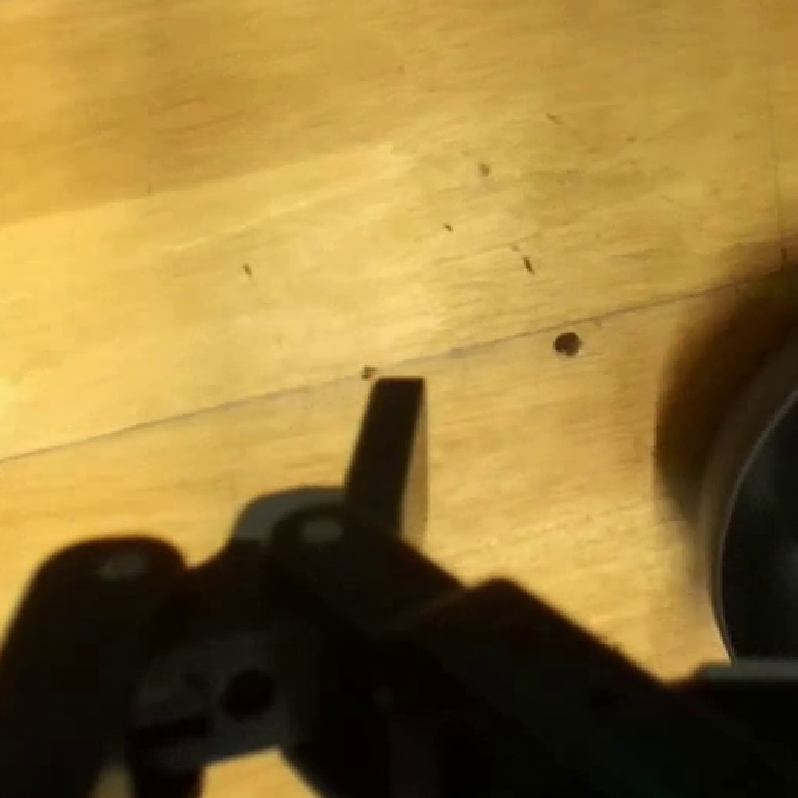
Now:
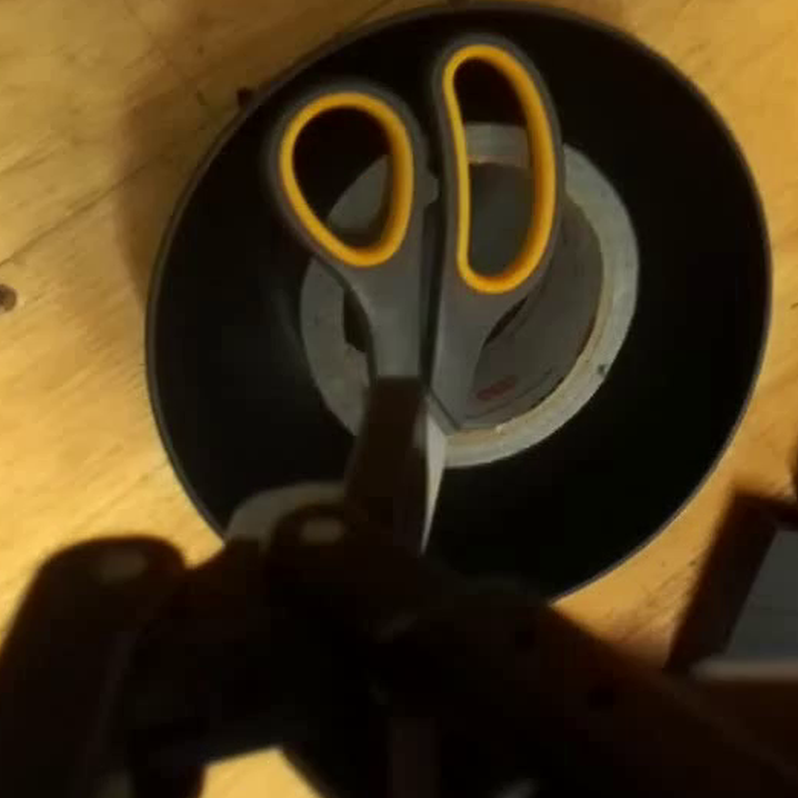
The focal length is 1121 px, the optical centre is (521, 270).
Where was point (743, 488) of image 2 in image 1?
out of view
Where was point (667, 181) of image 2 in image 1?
out of view
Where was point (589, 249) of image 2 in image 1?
out of view
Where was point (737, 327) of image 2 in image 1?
out of view
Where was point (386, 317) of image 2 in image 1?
out of view
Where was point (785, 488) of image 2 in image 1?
out of view
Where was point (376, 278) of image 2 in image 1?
out of view
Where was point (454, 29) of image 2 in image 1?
out of view
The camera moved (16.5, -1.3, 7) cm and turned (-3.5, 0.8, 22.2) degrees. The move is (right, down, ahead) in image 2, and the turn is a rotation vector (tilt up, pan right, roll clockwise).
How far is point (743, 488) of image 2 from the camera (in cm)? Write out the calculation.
Match in image 1: out of view, so can't triangulate
Depth by eye ~ 42.5 cm
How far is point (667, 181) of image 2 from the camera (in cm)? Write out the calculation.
Match in image 1: out of view, so can't triangulate
Depth by eye ~ 32.4 cm
